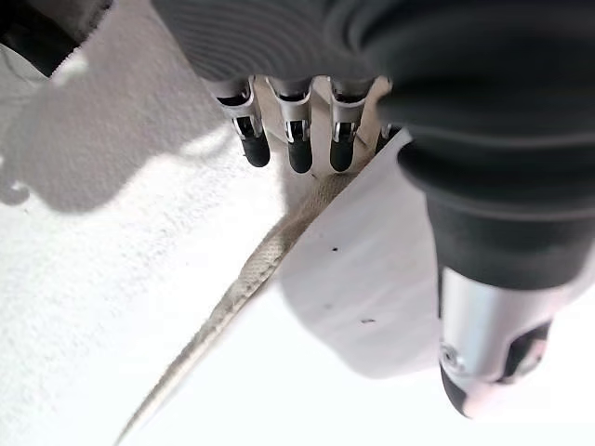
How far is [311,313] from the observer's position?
7.36 inches

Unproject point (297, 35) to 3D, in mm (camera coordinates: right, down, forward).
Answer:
(-1, -46, 65)

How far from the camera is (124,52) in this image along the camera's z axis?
0.275 metres

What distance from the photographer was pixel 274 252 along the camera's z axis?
0.194m

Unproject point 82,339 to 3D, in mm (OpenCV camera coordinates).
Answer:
(-192, 87, 252)

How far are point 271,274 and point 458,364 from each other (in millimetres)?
125

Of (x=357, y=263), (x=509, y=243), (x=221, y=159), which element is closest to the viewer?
(x=509, y=243)

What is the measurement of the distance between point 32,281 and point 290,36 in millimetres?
333

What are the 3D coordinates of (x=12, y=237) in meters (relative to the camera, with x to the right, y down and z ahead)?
(-0.283, -0.003, 0.281)

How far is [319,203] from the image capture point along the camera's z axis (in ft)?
0.665

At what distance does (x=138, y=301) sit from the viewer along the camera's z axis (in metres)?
0.245

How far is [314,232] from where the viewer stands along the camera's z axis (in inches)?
6.81

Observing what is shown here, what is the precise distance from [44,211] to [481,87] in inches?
14.20

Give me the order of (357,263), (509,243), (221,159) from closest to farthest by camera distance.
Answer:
(509,243), (357,263), (221,159)

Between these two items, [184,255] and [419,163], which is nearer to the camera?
[419,163]

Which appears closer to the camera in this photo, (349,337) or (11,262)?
(349,337)

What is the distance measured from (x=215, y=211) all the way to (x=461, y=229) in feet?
0.671

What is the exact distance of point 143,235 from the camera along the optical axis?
0.253 meters

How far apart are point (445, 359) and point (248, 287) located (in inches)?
5.41

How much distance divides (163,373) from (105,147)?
20.9 cm

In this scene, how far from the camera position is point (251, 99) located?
13.3 centimetres

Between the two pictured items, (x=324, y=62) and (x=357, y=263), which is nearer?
(x=324, y=62)

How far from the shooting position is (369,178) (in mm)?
163
